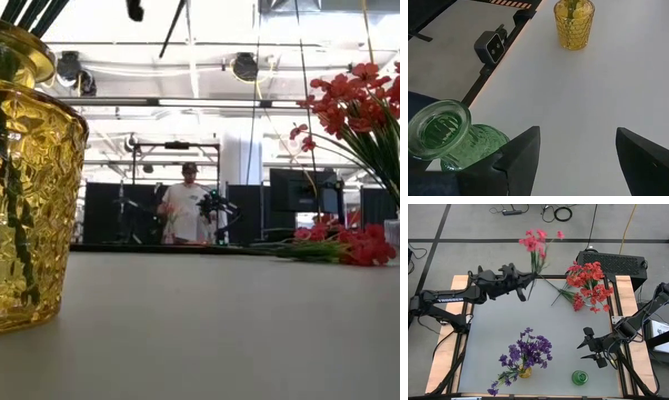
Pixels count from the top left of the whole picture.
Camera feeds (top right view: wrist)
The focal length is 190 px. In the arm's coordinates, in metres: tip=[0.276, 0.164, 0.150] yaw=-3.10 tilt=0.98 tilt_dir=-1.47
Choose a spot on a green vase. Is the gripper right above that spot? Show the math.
Green vase: at (446, 138)
Where the gripper would land: (581, 187)
Gap right in the image ≈ -0.106 m
Gap up in the image ≈ 0.012 m
Image right, in the arm's axes = (cos(yaw), sin(yaw)) = (cos(-3.10), sin(-3.10)) = (-0.999, -0.042)
Image up, in the arm's axes = (-sin(yaw), cos(yaw)) = (0.042, -0.999)
Move = gap right × image right + gap up × image up = -0.106 × (-0.999, -0.042) + 0.012 × (0.042, -0.999) = (0.106, -0.008) m
Target = tip + move = (0.276, 0.164) + (0.106, -0.008) = (0.382, 0.156) m
Length of the move = √(0.106² + (-0.008)²) = 0.106 m
Lined up (within 0.02 m)? 0.106 ≥ 0.02, so no
